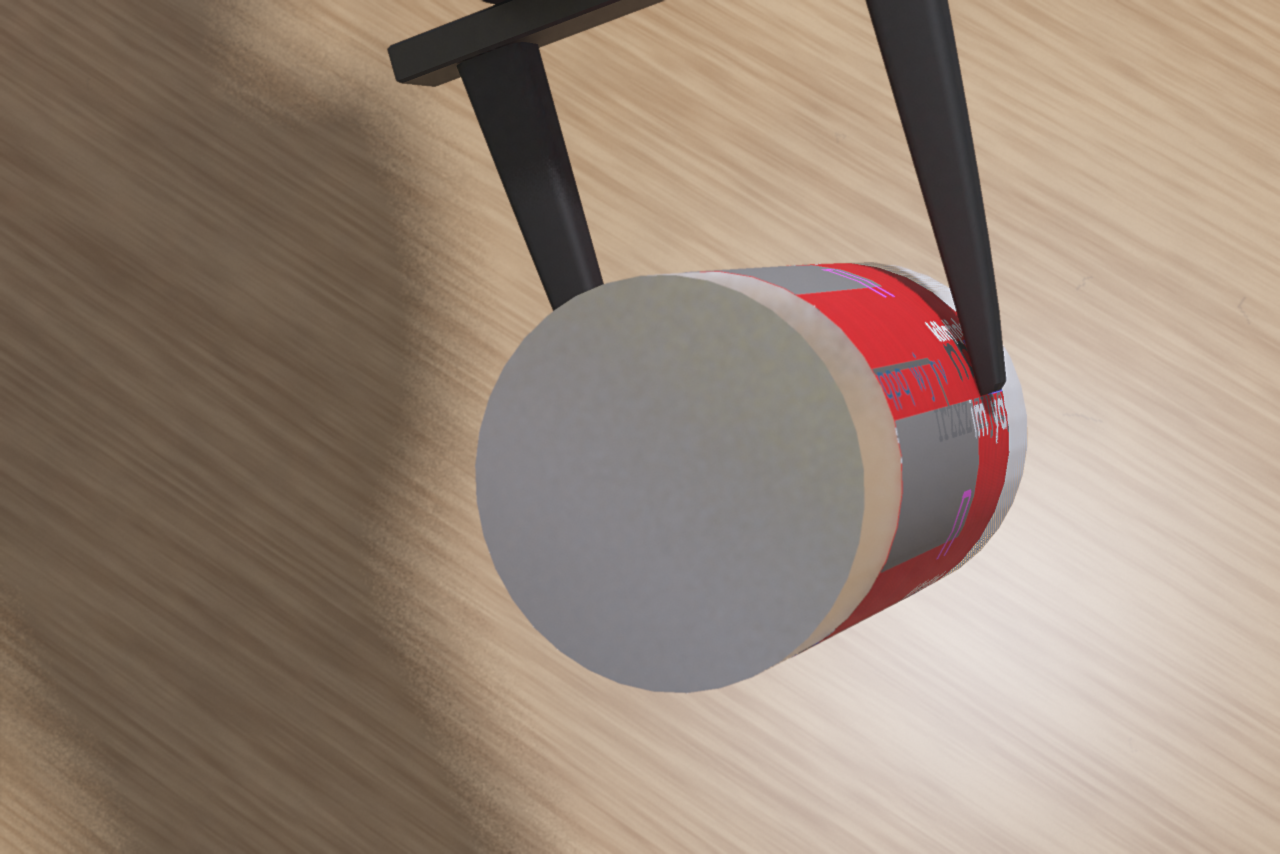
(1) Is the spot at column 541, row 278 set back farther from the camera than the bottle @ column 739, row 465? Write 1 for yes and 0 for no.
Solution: 1
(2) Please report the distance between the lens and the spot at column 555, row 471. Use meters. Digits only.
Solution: 0.294
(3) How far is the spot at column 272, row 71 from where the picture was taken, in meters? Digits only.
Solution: 0.636
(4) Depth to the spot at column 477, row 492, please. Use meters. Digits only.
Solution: 0.298
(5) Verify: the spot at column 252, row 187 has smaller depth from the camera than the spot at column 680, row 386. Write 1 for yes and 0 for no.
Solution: 0
